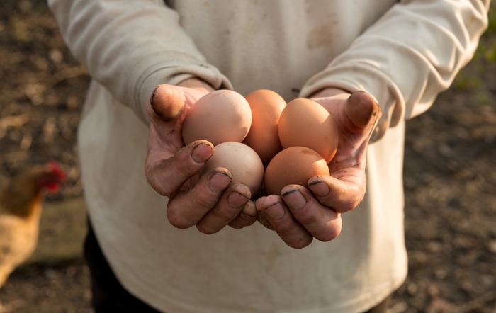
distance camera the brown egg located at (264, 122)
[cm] I'd estimate 59.5 cm.
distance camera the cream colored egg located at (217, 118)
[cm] I'd estimate 56.2 cm.
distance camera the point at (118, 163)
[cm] I'd estimate 63.6 cm.
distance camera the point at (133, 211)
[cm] I'd estimate 62.8 cm.
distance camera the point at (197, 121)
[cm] I'd estimate 55.9 cm.
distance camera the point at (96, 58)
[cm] I'd estimate 58.5 cm.
